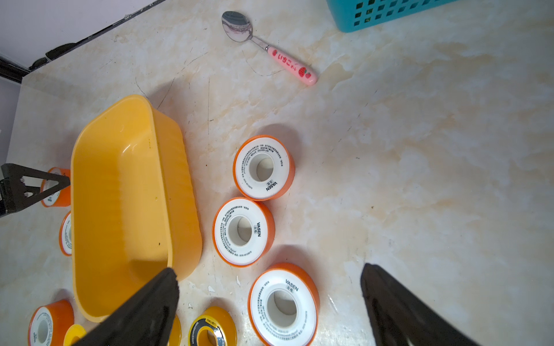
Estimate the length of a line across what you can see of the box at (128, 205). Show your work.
Real span ≈ 18.1 cm
Edges: (71, 217), (194, 193)
Span in the image = sqrt((194 - 71)^2 + (217 - 193)^2) = 125 px
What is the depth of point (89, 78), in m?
0.43
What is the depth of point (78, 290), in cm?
25.0
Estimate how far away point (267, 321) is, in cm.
19.6
